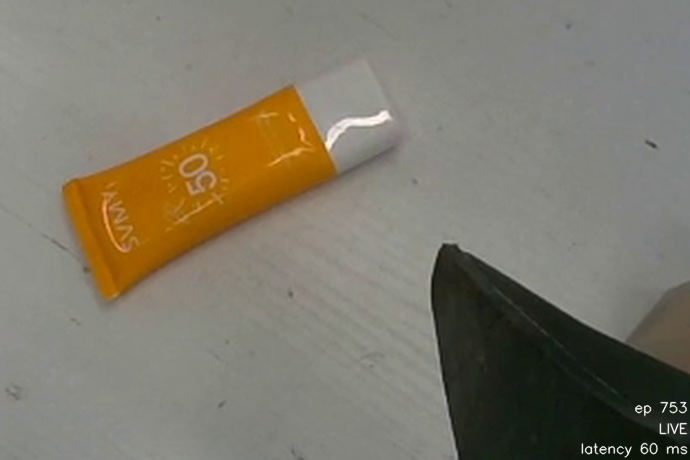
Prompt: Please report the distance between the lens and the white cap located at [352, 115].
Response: 292 millimetres

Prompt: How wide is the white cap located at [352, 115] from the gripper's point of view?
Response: 26 millimetres

